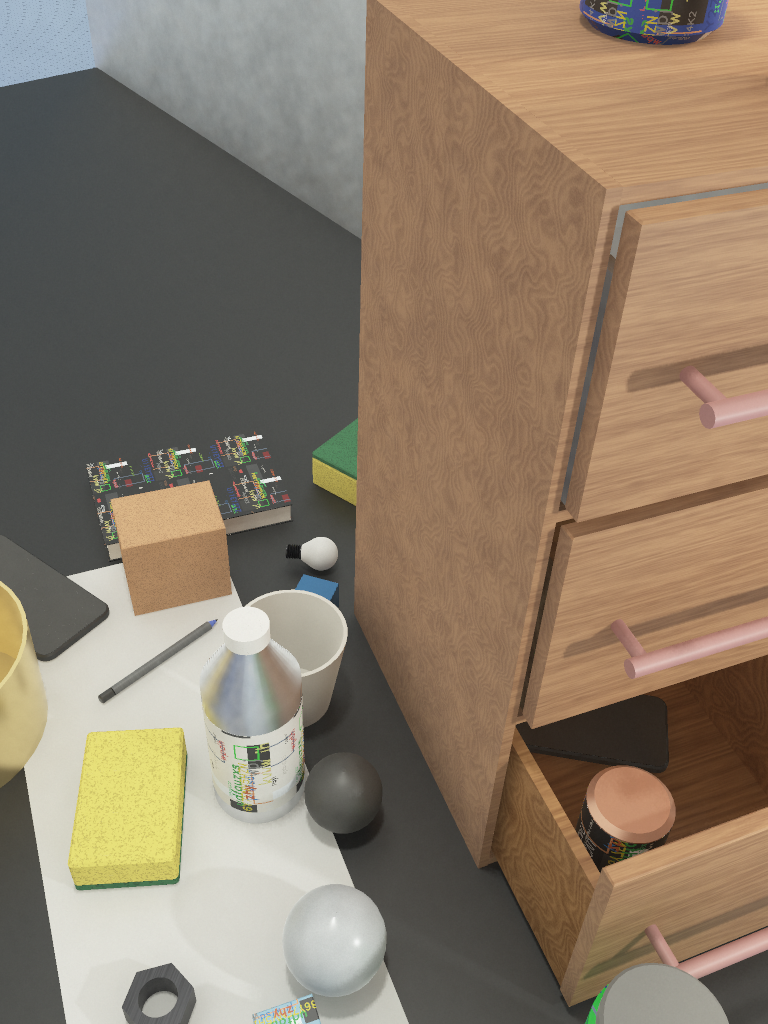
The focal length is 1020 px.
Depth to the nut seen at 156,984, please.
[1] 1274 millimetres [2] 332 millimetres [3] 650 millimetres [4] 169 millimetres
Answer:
3
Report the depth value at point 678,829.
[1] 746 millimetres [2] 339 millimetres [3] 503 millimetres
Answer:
1
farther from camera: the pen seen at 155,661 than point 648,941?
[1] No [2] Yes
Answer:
2
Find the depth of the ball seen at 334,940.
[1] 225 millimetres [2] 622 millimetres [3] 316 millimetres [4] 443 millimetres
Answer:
2
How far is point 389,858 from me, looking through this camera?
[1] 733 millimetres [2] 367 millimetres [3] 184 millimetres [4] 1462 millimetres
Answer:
1
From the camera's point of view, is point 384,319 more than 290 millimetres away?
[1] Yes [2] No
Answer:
1
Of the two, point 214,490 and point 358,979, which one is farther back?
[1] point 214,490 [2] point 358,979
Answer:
1
